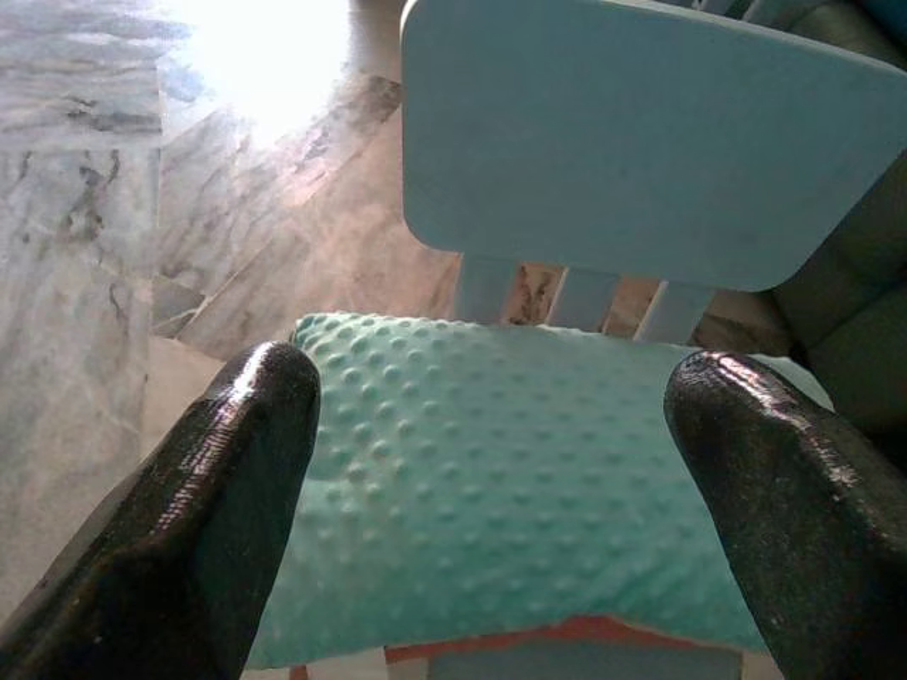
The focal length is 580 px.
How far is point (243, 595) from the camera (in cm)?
7.2
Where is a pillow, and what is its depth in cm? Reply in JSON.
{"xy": [496, 496], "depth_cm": 34.4}
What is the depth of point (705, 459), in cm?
9.2
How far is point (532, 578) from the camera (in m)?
0.332
